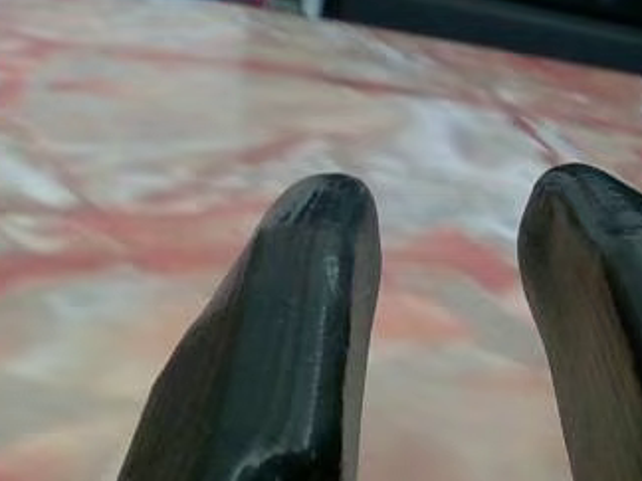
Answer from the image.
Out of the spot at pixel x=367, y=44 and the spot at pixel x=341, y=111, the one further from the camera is the spot at pixel x=367, y=44.
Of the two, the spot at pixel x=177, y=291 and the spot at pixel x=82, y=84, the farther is the spot at pixel x=82, y=84.
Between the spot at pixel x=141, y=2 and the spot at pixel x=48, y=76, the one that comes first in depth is the spot at pixel x=48, y=76.
